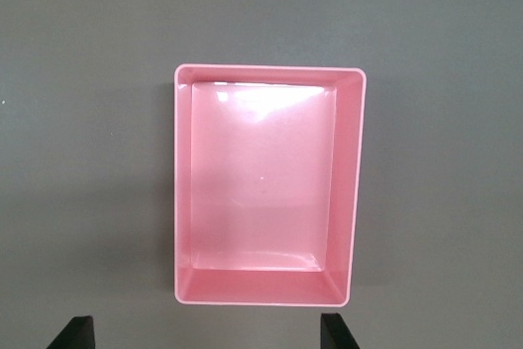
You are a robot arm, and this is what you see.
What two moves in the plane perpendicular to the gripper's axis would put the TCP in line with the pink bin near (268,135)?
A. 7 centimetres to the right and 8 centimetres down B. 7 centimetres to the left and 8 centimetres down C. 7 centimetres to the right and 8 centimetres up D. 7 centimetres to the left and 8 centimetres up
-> C. 7 centimetres to the right and 8 centimetres up
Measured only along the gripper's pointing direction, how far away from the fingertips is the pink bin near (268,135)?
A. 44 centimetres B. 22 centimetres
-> A. 44 centimetres
